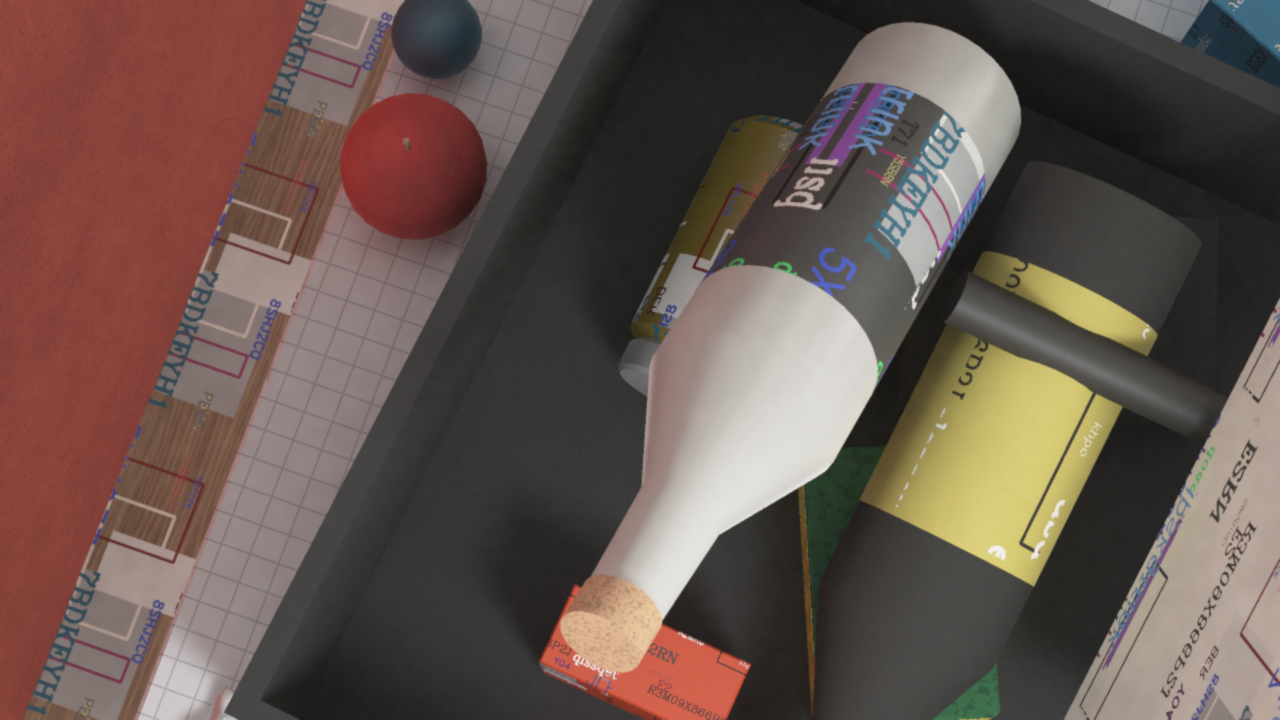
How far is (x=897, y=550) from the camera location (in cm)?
94.8

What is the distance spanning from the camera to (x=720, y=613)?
1.056m

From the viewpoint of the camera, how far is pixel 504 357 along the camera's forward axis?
1077 millimetres

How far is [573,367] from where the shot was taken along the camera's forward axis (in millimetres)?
1076

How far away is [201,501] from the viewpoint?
5.760 feet

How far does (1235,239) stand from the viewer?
109.0 cm

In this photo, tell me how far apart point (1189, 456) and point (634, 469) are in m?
0.240

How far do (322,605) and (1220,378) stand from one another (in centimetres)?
40.1

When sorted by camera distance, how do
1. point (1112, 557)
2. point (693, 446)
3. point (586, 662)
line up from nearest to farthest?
point (693, 446), point (586, 662), point (1112, 557)

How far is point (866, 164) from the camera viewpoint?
0.933 metres

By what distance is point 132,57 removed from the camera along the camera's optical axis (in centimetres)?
146.1

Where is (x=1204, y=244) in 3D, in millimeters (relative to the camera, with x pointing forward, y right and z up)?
(1041, 237, 48)

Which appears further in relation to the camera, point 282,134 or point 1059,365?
point 282,134

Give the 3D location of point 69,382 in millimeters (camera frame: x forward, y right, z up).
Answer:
(1560, -359, -14)

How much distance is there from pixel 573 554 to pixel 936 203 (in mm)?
233

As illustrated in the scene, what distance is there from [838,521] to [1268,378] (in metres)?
0.200

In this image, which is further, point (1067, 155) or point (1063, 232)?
point (1067, 155)
